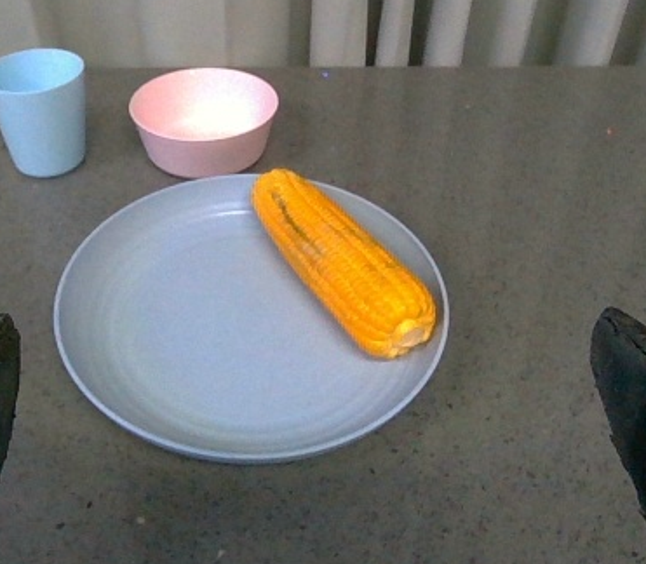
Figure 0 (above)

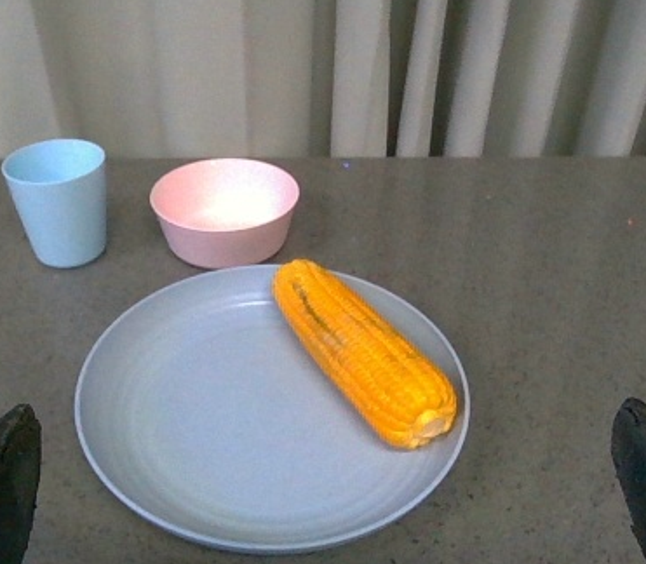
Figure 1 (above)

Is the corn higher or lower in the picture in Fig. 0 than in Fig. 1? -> higher
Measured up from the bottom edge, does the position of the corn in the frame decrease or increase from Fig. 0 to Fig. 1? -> decrease
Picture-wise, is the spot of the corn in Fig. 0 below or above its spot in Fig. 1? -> above
